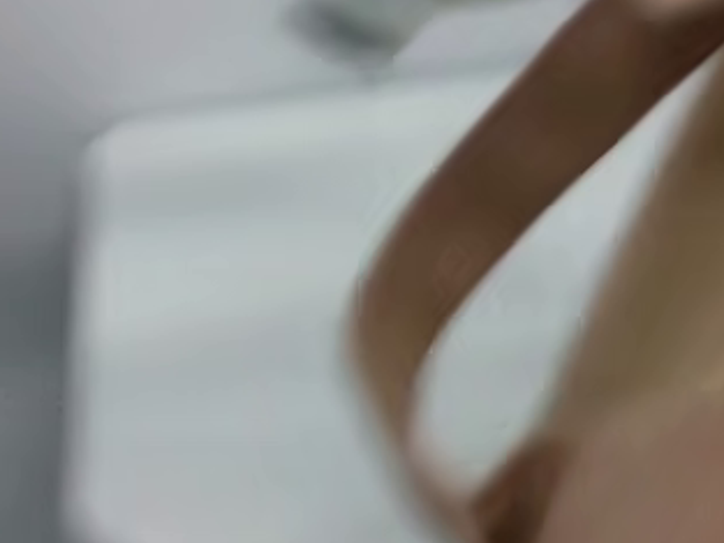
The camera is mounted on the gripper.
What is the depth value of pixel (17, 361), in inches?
Approximately 30.3 inches.
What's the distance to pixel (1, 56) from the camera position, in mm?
Approximately 687 millimetres.
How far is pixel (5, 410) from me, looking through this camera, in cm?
Approximately 78.4 centimetres.
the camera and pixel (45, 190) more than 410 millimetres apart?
Yes.
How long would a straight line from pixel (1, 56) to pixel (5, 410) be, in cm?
Approximately 20.5 centimetres.
